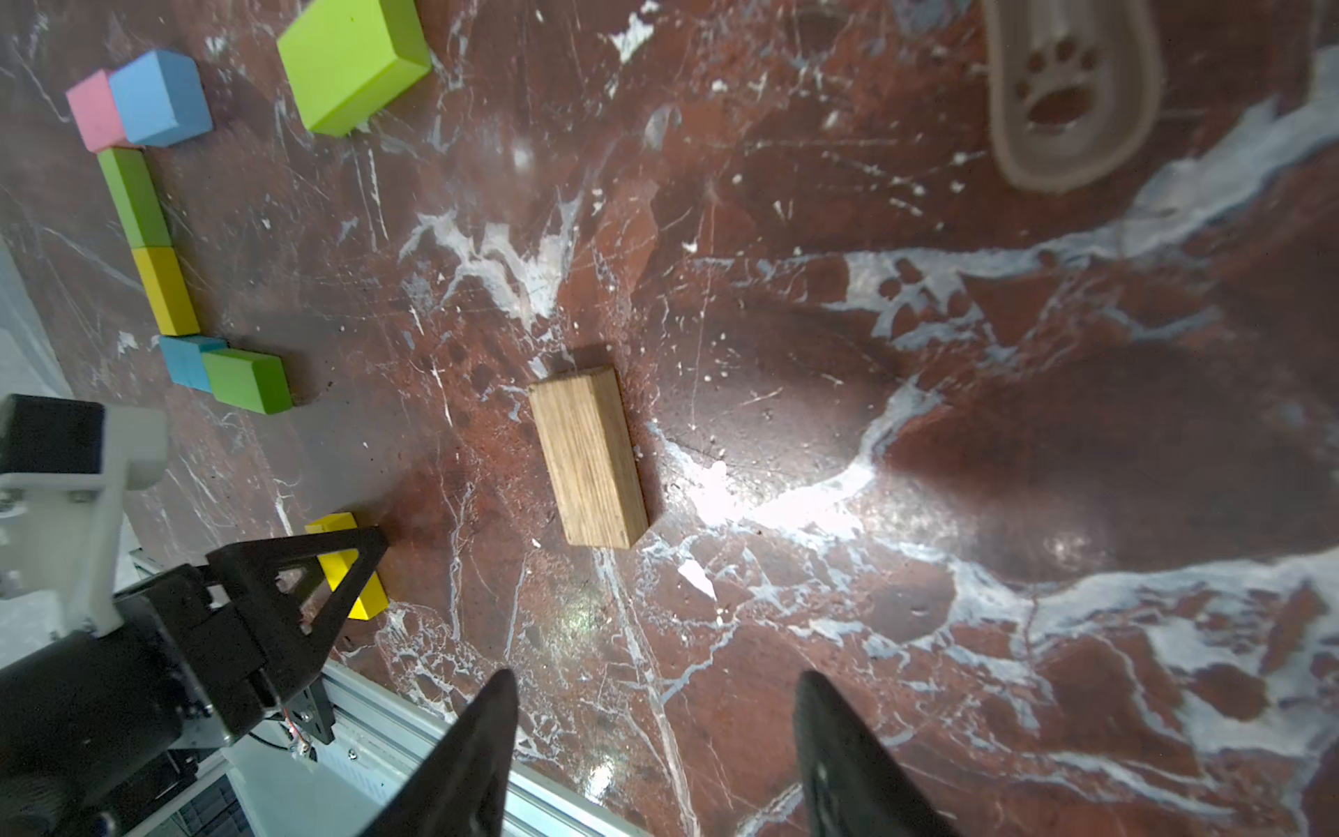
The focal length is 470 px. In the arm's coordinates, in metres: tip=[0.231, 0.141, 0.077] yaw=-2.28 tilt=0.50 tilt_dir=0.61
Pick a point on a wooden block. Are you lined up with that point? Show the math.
Wooden block: pixel (587, 458)
Spot straight below the gripper: (761, 515)
Offset right in the image ≈ -0.059 m
Offset up in the image ≈ 0.012 m
Image right, in the arm's axes = (cos(yaw), sin(yaw)) = (cos(-2.28), sin(-2.28)) = (-0.651, -0.759)
Image up, in the arm's axes = (-sin(yaw), cos(yaw)) = (0.759, -0.651)
Move = offset right × image right + offset up × image up = -0.059 × (-0.651, -0.759) + 0.012 × (0.759, -0.651) = (0.048, 0.037) m
Target = tip + move = (0.231, 0.141) + (0.048, 0.037) = (0.279, 0.178) m
Length of the move = √(0.048² + 0.037²) = 0.061 m
Lined up (within 0.02 m)? 0.061 ≥ 0.02, so no
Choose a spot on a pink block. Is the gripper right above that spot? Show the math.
Pink block: pixel (95, 109)
Spot straight below the gripper: (761, 515)
Offset right in the image ≈ -0.379 m
Offset up in the image ≈ 0.142 m
Image right, in the arm's axes = (cos(yaw), sin(yaw)) = (cos(-2.28), sin(-2.28)) = (-0.651, -0.759)
Image up, in the arm's axes = (-sin(yaw), cos(yaw)) = (0.759, -0.651)
Move = offset right × image right + offset up × image up = -0.379 × (-0.651, -0.759) + 0.142 × (0.759, -0.651) = (0.355, 0.195) m
Target = tip + move = (0.231, 0.141) + (0.355, 0.195) = (0.586, 0.336) m
Length of the move = √(0.355² + 0.195²) = 0.405 m
Lined up (within 0.02 m)? 0.405 ≥ 0.02, so no
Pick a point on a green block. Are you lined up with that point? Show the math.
Green block: pixel (134, 197)
Spot straight below the gripper: (761, 515)
Offset right in the image ≈ -0.382 m
Offset up in the image ≈ 0.101 m
Image right, in the arm's axes = (cos(yaw), sin(yaw)) = (cos(-2.28), sin(-2.28)) = (-0.651, -0.759)
Image up, in the arm's axes = (-sin(yaw), cos(yaw)) = (0.759, -0.651)
Move = offset right × image right + offset up × image up = -0.382 × (-0.651, -0.759) + 0.101 × (0.759, -0.651) = (0.325, 0.224) m
Target = tip + move = (0.231, 0.141) + (0.325, 0.224) = (0.556, 0.365) m
Length of the move = √(0.325² + 0.224²) = 0.395 m
Lined up (within 0.02 m)? 0.395 ≥ 0.02, so no
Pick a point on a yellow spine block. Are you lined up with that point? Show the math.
Yellow spine block: pixel (165, 291)
Spot straight below the gripper: (761, 515)
Offset right in the image ≈ -0.379 m
Offset up in the image ≈ 0.050 m
Image right, in the arm's axes = (cos(yaw), sin(yaw)) = (cos(-2.28), sin(-2.28)) = (-0.651, -0.759)
Image up, in the arm's axes = (-sin(yaw), cos(yaw)) = (0.759, -0.651)
Move = offset right × image right + offset up × image up = -0.379 × (-0.651, -0.759) + 0.050 × (0.759, -0.651) = (0.285, 0.255) m
Target = tip + move = (0.231, 0.141) + (0.285, 0.255) = (0.516, 0.396) m
Length of the move = √(0.285² + 0.255²) = 0.382 m
Lined up (within 0.02 m)? 0.382 ≥ 0.02, so no
